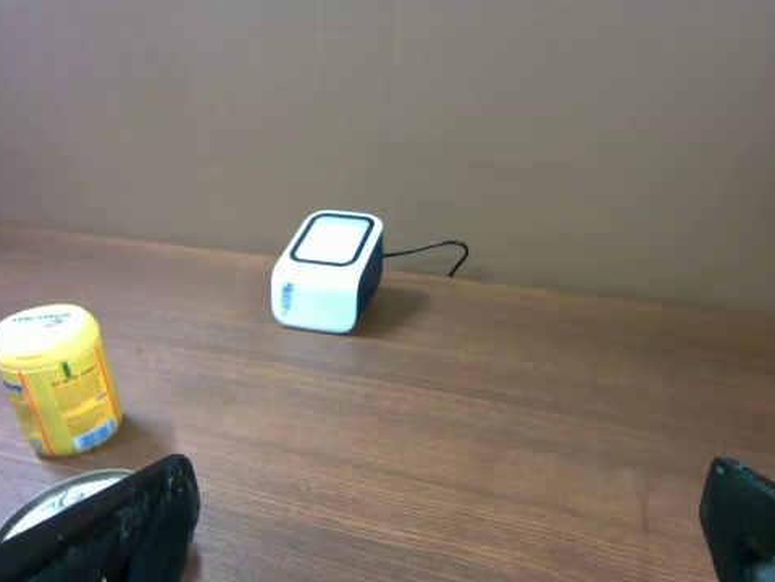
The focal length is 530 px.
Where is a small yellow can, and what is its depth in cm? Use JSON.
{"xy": [44, 341], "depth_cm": 32.6}
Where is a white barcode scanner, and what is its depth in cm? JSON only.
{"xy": [328, 272], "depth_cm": 50.6}
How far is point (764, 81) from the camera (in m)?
0.52
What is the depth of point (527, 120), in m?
0.58
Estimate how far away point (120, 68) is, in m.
0.65
